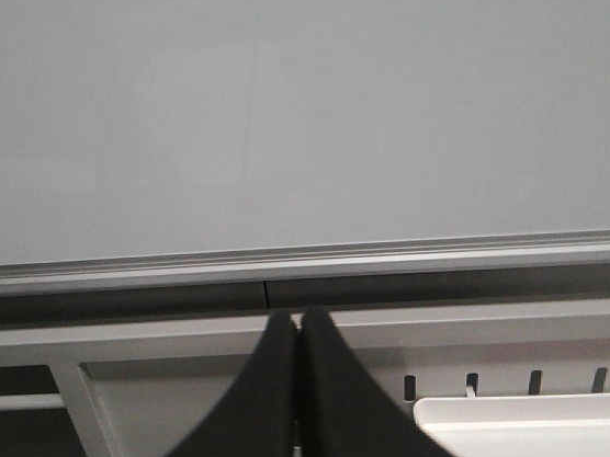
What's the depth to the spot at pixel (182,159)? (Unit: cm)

28.3 cm

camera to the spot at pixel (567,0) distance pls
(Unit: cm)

24.2 cm

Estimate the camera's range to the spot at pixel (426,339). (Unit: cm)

33.5 cm

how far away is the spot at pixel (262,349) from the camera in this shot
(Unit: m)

0.095 m

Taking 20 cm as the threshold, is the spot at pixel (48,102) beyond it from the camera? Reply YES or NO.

YES

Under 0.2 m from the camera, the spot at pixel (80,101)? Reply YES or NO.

NO

